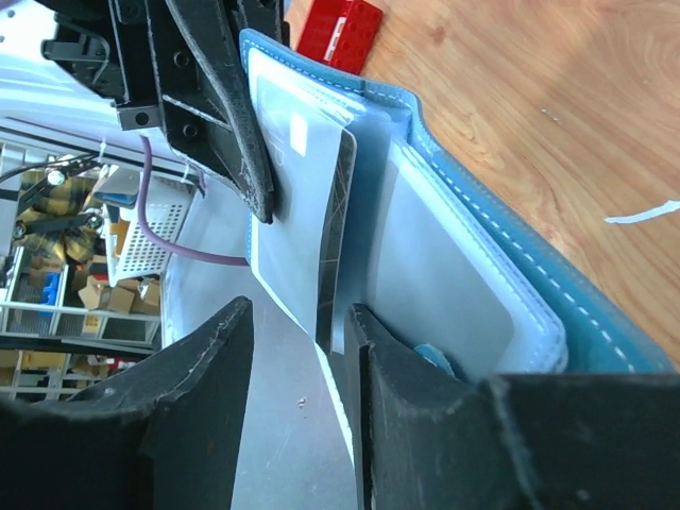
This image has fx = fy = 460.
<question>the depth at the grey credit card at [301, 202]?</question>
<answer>14.5 centimeters</answer>
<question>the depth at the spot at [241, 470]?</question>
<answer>48.1 centimeters</answer>
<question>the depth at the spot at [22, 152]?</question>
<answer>69.1 centimeters</answer>
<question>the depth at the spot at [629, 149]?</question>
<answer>21.6 centimeters</answer>
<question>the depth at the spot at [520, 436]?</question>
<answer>3.3 centimeters</answer>
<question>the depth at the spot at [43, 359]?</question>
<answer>446.1 centimeters</answer>
